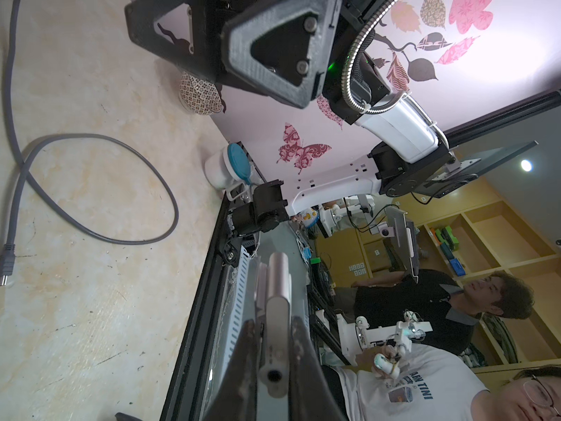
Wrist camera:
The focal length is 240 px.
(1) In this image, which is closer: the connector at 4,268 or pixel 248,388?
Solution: pixel 248,388
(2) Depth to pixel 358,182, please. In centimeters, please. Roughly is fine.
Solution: about 46 cm
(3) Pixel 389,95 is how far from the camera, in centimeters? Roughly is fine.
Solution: about 30 cm
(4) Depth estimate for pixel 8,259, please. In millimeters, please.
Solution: about 197 mm
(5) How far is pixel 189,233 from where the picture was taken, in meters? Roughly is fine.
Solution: about 0.43 m
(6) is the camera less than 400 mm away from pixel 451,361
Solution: nope
